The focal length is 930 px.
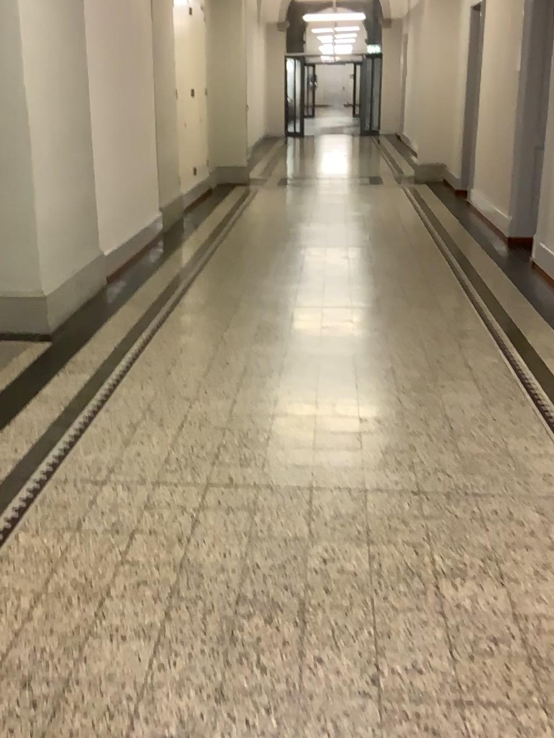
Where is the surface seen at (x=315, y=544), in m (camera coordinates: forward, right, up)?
(3.12, 0.13, -0.59)

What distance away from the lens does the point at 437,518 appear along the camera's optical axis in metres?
3.30

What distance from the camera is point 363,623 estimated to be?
8.79 ft

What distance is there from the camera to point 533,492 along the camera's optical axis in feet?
11.5

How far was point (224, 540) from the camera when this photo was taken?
3148 mm

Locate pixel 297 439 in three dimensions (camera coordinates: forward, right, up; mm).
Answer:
(4011, 90, -306)

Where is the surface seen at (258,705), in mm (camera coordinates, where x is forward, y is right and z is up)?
(2330, -46, -837)

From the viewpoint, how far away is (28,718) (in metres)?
2.27

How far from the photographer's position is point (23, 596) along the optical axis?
110 inches

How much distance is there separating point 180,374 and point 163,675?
2.55 metres

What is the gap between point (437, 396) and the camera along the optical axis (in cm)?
452

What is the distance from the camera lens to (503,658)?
2533 millimetres

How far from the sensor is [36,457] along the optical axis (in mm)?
3804
